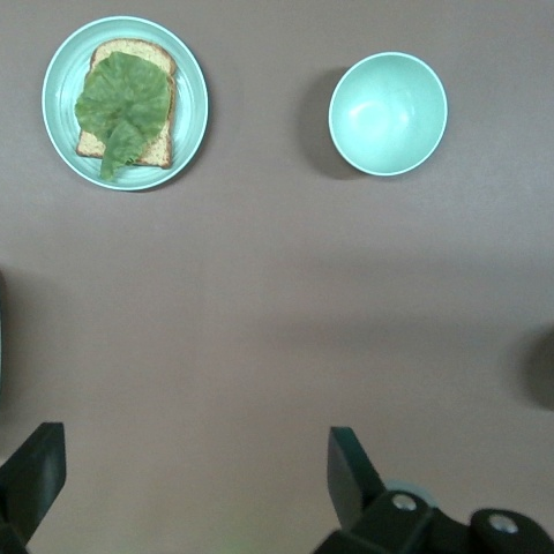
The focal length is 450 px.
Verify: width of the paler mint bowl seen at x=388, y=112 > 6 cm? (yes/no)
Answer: Yes
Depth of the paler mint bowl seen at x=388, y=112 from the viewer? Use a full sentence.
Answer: Measured from the camera, the paler mint bowl seen at x=388, y=112 is 0.546 m away.
